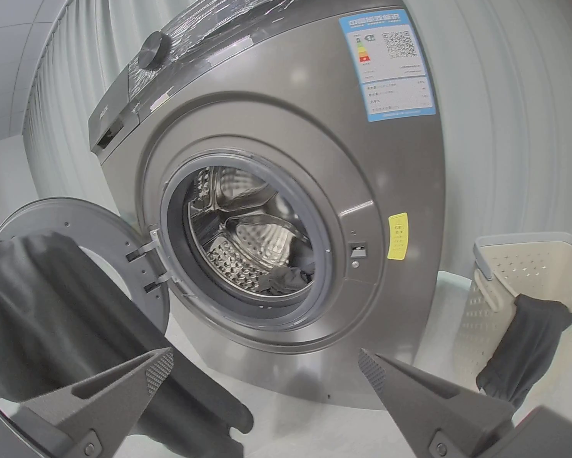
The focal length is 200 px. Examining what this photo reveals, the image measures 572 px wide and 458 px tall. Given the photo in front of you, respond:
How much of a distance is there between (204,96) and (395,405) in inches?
12.47

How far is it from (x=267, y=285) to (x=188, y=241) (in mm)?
208

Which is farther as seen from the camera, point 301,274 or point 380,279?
point 301,274

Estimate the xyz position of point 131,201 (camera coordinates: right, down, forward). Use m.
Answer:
(-0.313, -0.064, 0.339)

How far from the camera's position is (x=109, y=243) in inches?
11.60

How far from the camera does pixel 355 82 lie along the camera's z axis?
0.541 feet

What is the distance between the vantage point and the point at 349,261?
0.247 m

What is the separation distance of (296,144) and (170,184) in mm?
212

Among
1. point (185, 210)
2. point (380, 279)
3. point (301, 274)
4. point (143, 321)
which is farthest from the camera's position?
point (301, 274)

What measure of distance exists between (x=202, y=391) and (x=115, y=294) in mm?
172

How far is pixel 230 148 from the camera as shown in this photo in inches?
9.48

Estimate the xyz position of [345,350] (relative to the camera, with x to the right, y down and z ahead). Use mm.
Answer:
(107, 204, 300)

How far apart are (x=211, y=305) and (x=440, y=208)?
424mm

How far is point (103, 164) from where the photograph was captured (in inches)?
12.88

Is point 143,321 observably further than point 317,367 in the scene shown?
No

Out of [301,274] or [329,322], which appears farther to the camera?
[301,274]

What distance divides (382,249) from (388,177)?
8.0cm

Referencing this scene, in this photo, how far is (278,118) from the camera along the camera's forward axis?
20.7 cm

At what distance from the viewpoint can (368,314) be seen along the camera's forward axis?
0.850ft

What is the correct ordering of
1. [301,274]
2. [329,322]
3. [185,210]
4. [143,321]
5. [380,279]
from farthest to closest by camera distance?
[301,274]
[185,210]
[329,322]
[380,279]
[143,321]

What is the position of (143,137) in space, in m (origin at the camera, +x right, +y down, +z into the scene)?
(-0.227, -0.157, 0.264)

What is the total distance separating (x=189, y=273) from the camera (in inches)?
15.29

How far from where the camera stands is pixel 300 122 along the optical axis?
201mm
